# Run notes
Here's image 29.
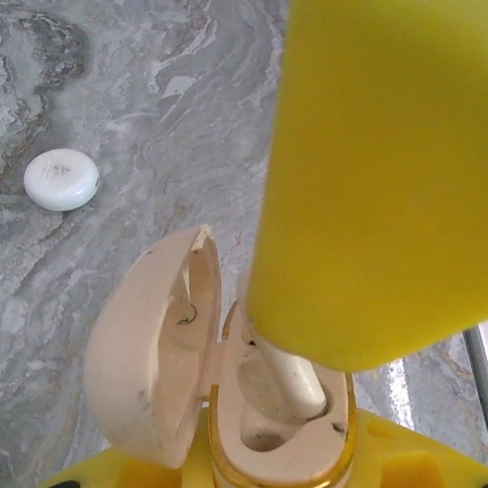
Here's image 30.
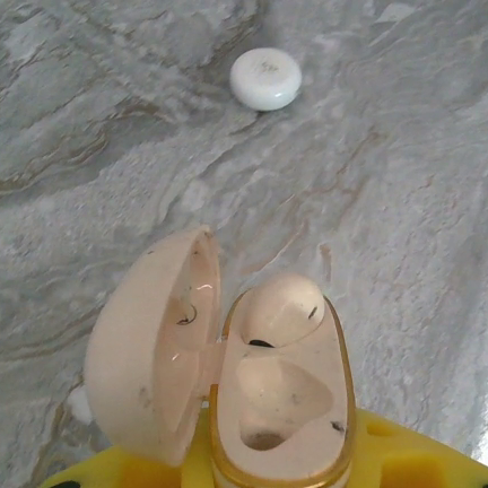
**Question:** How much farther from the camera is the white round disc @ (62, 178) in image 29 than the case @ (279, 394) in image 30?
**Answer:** 23.1 centimeters

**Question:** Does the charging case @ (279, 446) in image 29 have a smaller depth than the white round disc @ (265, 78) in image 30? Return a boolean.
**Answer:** true

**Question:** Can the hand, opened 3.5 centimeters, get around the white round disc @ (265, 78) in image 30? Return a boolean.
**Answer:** false

